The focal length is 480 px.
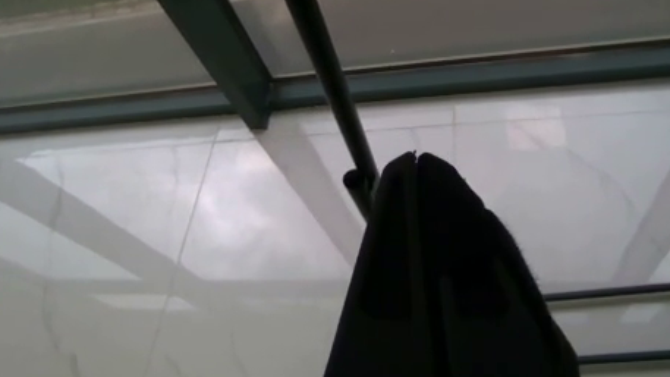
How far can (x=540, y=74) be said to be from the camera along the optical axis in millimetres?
1319

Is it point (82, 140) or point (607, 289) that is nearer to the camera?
point (607, 289)

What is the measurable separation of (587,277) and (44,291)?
58.06 inches

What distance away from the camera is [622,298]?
1.033 m

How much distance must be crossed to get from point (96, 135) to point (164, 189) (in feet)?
1.346

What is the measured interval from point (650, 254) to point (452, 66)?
2.418 feet

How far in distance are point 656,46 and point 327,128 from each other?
965 millimetres

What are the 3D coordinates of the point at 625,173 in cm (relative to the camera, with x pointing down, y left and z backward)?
(-3.8, -74.0, -116.0)

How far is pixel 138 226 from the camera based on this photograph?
1.476m

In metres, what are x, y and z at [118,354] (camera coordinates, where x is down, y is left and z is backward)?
(0.429, 0.559, -1.292)

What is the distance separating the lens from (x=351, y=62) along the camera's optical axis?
4.815ft

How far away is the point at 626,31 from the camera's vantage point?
1.257 m

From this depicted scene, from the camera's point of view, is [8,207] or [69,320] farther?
[8,207]

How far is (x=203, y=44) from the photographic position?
4.210 feet

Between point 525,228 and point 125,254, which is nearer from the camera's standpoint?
point 525,228

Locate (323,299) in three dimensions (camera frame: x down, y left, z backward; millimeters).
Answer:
(280, 28, -1217)

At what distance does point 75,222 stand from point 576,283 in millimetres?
1450

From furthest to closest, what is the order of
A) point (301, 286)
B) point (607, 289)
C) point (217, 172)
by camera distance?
point (217, 172), point (301, 286), point (607, 289)

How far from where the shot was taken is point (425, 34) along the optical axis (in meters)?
1.351

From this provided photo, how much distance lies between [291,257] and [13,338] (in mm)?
813

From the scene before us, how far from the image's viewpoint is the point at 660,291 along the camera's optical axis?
1.004 m

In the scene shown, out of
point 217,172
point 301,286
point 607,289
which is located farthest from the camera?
point 217,172

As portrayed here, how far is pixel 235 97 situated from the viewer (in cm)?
143.3
